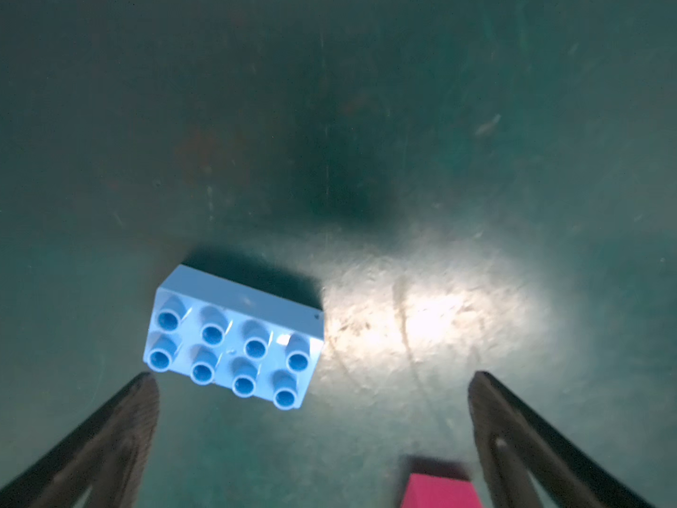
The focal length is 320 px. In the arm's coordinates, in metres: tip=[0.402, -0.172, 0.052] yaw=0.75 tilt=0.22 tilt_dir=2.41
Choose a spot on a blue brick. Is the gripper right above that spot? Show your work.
Blue brick: at (231, 336)
Spot straight below the gripper: (315, 358)
Offset right in the image ≈ -0.030 m
Offset up in the image ≈ 0.007 m
Image right, in the arm's axes = (cos(yaw), sin(yaw)) = (cos(0.75), sin(0.75)) = (0.732, 0.682)
Image up, in the arm's axes = (-sin(yaw), cos(yaw)) = (-0.682, 0.732)
Move = offset right × image right + offset up × image up = -0.030 × (0.732, 0.682) + 0.007 × (-0.682, 0.732) = (-0.027, -0.015) m
New position = tip + move = (0.402, -0.172) + (-0.027, -0.015) = (0.375, -0.187) m
Distance to move = √((-0.027)² + (-0.015)²) = 0.031 m
Lined up (within 0.02 m)? 0.031 ≥ 0.02, so no
